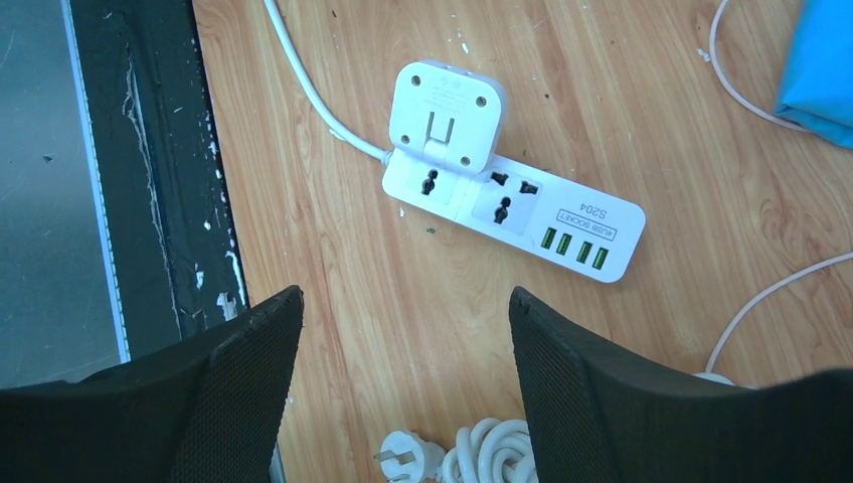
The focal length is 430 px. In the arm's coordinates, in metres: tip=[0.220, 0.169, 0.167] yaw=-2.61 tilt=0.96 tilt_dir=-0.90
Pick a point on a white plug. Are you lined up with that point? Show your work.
White plug: pixel (409, 458)
Spot straight below the gripper: (460, 285)
Gap right in the image ≈ -0.030 m
Gap up in the image ≈ -0.110 m
Image right, in the arm's axes = (cos(yaw), sin(yaw)) = (cos(-2.61), sin(-2.61)) = (-0.862, -0.507)
Image up, in the arm's axes = (-sin(yaw), cos(yaw)) = (0.507, -0.862)
Move = gap right × image right + gap up × image up = -0.030 × (-0.862, -0.507) + (-0.110) × (0.507, -0.862) = (-0.030, 0.110) m
New position = tip + move = (0.220, 0.169) + (-0.030, 0.110) = (0.190, 0.279) m
Distance to move = √((-0.030)² + 0.110²) = 0.114 m
Lined up (within 0.02 m)? 0.114 ≥ 0.02, so no
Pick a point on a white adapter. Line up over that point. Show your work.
White adapter: pixel (560, 220)
Spot straight below the gripper: (460, 285)
Gap right in the image ≈ 0.065 m
Gap up in the image ≈ 0.040 m
Image right, in the arm's axes = (cos(yaw), sin(yaw)) = (cos(-2.61), sin(-2.61)) = (-0.862, -0.507)
Image up, in the arm's axes = (-sin(yaw), cos(yaw)) = (0.507, -0.862)
Move = gap right × image right + gap up × image up = 0.065 × (-0.862, -0.507) + 0.040 × (0.507, -0.862) = (-0.036, -0.067) m
New position = tip + move = (0.220, 0.169) + (-0.036, -0.067) = (0.184, 0.102) m
Distance to move = √((-0.036)² + (-0.067)²) = 0.076 m
Lined up before moving (within 0.02 m)? 0.076 ≥ 0.02, so no
